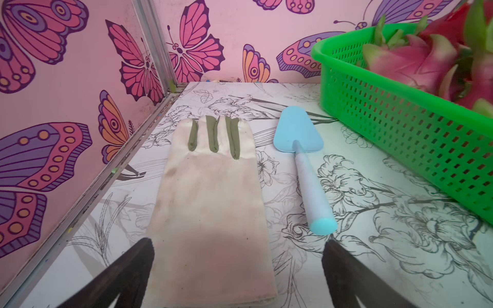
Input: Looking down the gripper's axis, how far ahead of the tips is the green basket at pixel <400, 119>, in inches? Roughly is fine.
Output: About 5 inches, forward only.
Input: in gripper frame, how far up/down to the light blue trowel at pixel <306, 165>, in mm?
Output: You'd move 28 millimetres down.
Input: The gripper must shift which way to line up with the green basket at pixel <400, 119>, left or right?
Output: right
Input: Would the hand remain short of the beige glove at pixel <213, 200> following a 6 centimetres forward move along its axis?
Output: Yep
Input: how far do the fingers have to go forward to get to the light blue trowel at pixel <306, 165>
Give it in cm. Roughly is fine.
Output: Approximately 13 centimetres.
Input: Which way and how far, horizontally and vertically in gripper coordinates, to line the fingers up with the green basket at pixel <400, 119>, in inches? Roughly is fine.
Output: It's 8 inches right and 1 inch up in the gripper's frame.
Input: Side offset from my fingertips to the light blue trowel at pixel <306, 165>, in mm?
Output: Maybe 88 millimetres right.
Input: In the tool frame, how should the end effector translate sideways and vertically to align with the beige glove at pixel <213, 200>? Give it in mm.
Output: In the tool frame, pointing the fingers straight at the beige glove at pixel <213, 200> calls for a shift of 30 millimetres left and 57 millimetres down.
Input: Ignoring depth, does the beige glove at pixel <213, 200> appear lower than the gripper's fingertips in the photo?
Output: Nope.
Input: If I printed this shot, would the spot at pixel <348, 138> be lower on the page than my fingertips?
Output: Nope.
